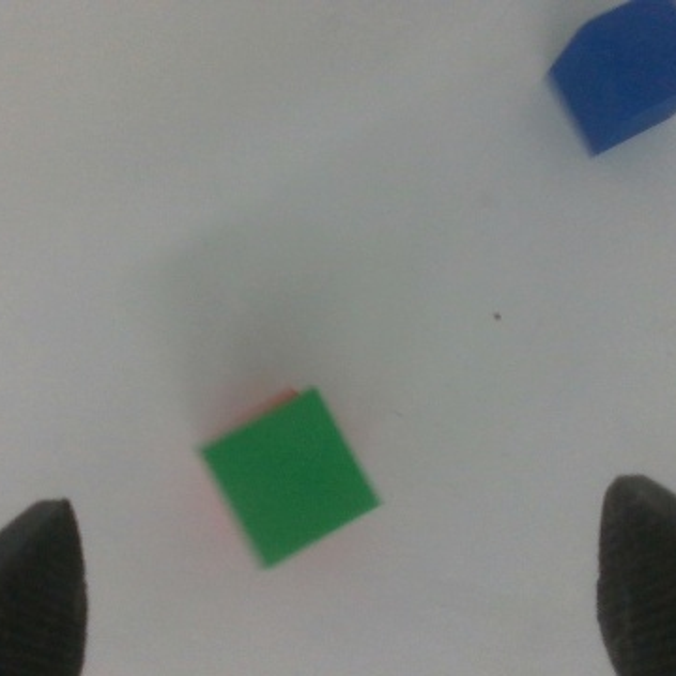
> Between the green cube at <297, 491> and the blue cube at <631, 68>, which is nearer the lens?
The green cube
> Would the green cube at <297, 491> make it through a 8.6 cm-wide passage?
Yes
